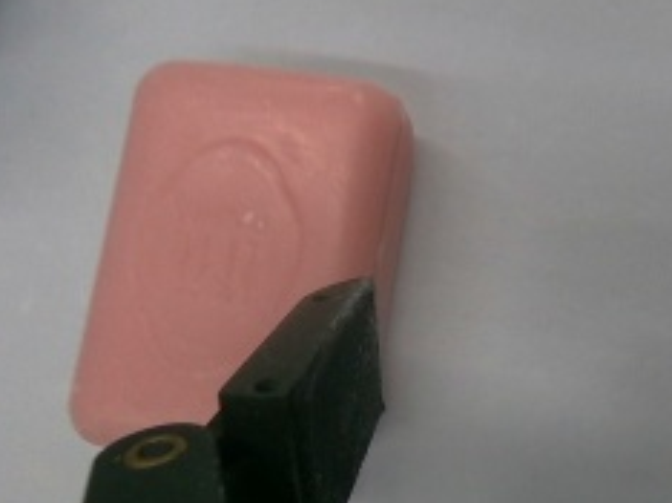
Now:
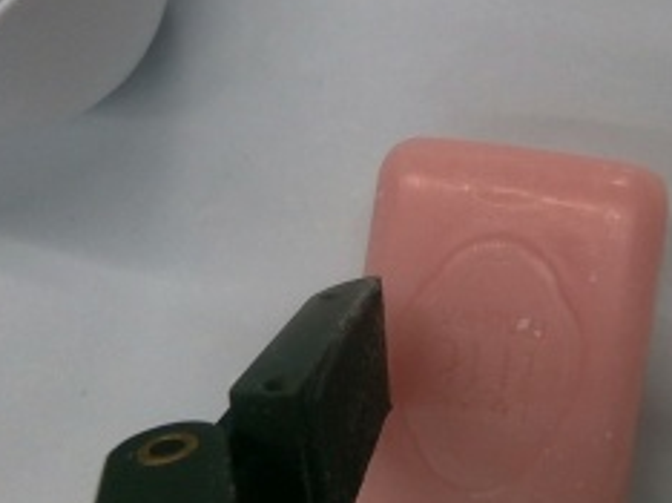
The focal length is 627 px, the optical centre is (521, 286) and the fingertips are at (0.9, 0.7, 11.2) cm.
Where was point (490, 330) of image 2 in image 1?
[219, 224]
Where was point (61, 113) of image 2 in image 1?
out of view
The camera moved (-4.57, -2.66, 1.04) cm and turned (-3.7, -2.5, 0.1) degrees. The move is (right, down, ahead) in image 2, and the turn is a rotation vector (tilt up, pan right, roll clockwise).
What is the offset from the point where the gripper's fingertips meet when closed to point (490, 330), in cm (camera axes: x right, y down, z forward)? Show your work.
Match in image 1: (219, 224)
Lens distortion: small
With the camera's turn undone = (219, 224) rotated by (3.7, 2.5, -0.1) degrees = (250, 185)
Disparity in x = 250 - 490 = -240 px
Pixels from centre = 250 - 521 = -271 px
Depth = (focal length * move right - pixels from centre * move ahead) / disparity = (627 * (-4.57) - (-271) * 1.04) / (-240) = (-2865.39 - (-281.84)) / (-240) = -2583.55 / (-240) = 10.8 cm
Right of the camera = (x - centre x) * depth / focal length = (490 - 521) * 10.8 / 627 = -0.5 cm
Down from the camera = (y - centre y) * depth / focal length = (330 - 286) * 10.8 / 627 = 0.8 cm
Offset = (right, down, depth) - fingertips = (-0.5, 0.8, 10.8) - (0.9, 0.7, 11.2) = (-1.4, 0.1, -0.4) cm
Is that point where the fingertips would close? yes
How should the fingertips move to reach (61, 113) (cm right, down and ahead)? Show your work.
Match in image 1: out of view, so can't triangulate
Estimated depth ≈ 12.6 cm
Right of the camera ≈ -9.4 cm
Down from the camera ≈ -3.5 cm
Offset = (right, down, depth) - fingertips = (-9.4, -3.5, 12.6) - (0.9, 0.7, 11.2) = (-10.3, -4.2, 1.4) cm
Is that point where the fingertips would close? no
